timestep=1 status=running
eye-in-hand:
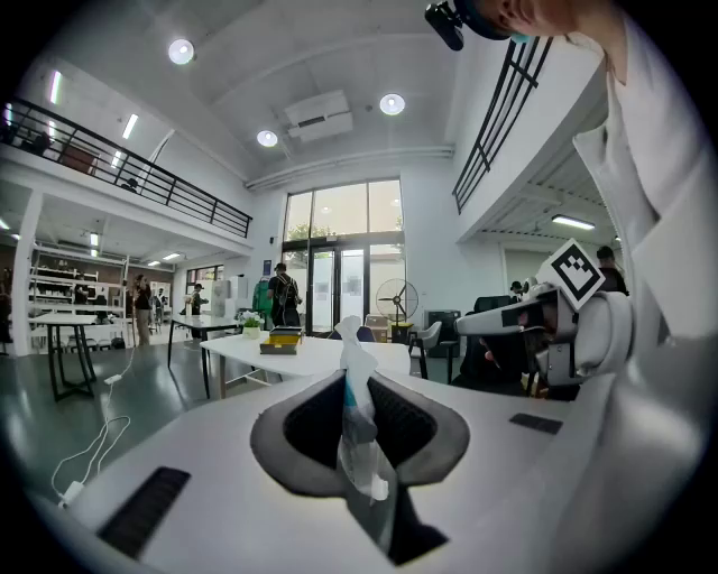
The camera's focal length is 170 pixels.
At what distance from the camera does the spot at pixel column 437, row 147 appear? About 10.4 feet
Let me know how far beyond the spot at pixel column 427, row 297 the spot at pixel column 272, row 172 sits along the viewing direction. About 3.4 feet
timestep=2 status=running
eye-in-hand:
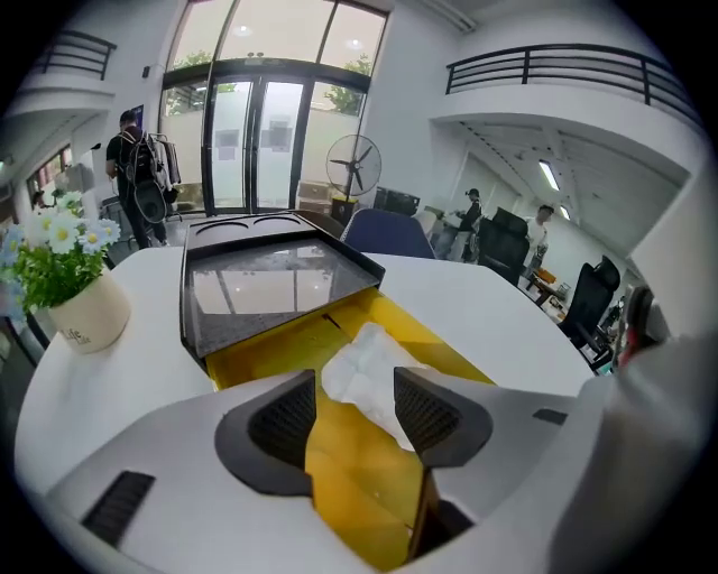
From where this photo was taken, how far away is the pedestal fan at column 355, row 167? About 6.0 feet
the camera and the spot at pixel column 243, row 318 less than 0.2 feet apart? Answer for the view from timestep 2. No
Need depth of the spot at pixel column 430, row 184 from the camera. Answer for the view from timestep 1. About 12.0 feet
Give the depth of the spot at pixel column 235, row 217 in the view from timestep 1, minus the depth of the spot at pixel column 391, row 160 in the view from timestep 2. 5.5 feet
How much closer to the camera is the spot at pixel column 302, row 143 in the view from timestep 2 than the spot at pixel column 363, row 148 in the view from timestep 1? 5.2 feet
